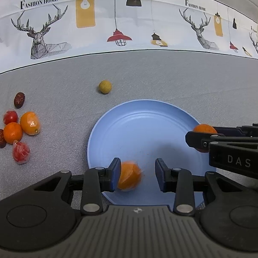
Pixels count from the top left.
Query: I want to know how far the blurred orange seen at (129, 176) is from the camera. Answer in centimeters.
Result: about 17.2 centimeters
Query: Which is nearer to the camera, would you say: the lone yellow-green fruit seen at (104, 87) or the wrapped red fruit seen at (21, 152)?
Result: the wrapped red fruit
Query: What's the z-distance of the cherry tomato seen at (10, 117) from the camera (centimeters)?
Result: about 20.9 centimeters
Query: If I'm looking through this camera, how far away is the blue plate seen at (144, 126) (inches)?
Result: about 10.8 inches
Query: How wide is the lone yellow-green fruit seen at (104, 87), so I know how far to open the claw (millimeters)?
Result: about 29 millimeters
